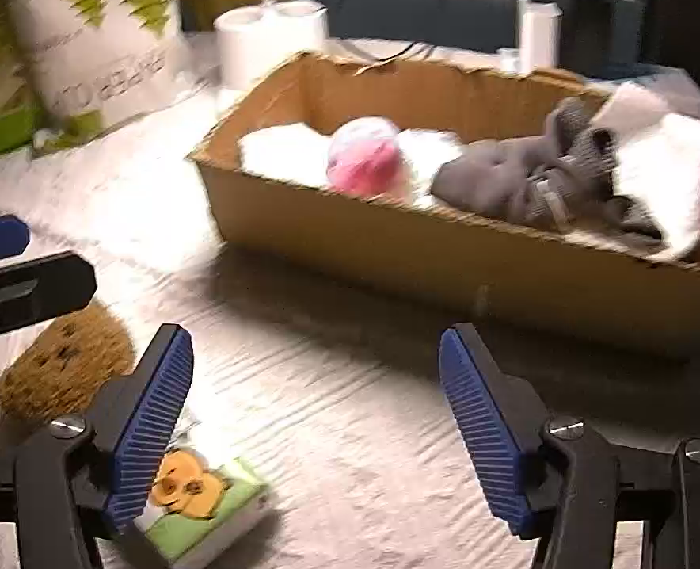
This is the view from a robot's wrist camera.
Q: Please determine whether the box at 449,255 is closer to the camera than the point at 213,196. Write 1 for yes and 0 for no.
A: 1
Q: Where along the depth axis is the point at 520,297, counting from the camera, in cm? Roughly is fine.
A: approx. 20 centimetres
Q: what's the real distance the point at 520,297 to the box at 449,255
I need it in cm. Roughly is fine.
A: approx. 4 centimetres
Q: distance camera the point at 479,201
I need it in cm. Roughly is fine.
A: approx. 22 centimetres
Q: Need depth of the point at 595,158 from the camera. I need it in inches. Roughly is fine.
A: approx. 7 inches
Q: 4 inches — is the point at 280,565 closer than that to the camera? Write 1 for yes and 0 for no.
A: 0
